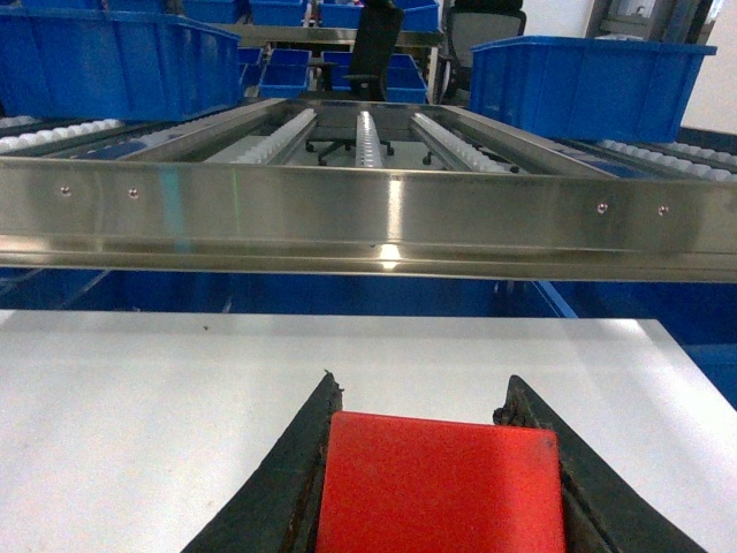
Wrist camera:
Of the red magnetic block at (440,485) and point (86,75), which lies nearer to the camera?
The red magnetic block at (440,485).
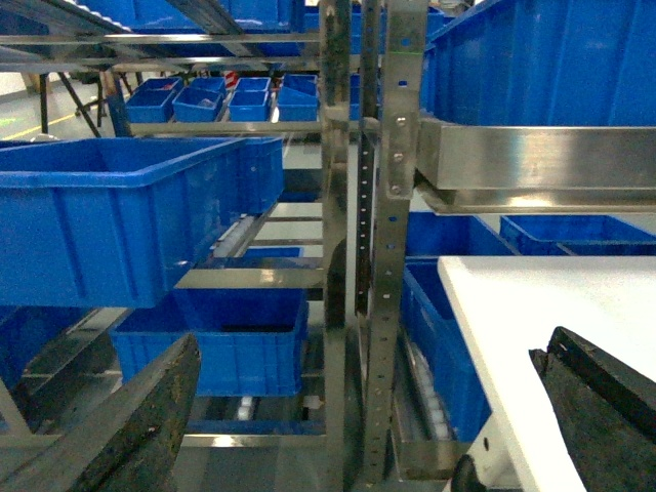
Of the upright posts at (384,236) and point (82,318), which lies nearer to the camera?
The upright posts at (384,236).
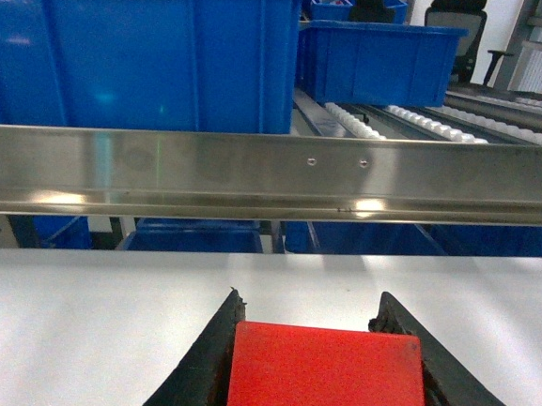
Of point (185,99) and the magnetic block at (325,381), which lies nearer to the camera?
The magnetic block at (325,381).
